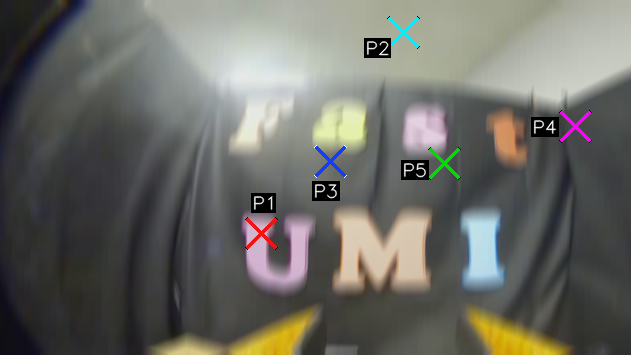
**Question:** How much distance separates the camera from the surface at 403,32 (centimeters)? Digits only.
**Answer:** 234.3

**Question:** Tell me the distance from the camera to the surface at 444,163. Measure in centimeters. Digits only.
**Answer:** 102.8

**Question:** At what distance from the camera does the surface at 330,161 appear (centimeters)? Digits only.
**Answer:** 113.6

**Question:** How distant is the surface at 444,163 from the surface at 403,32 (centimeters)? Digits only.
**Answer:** 219.9

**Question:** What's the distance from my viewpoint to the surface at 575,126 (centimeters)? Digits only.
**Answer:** 85.0

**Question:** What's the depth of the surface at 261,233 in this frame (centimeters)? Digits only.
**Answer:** 105.1

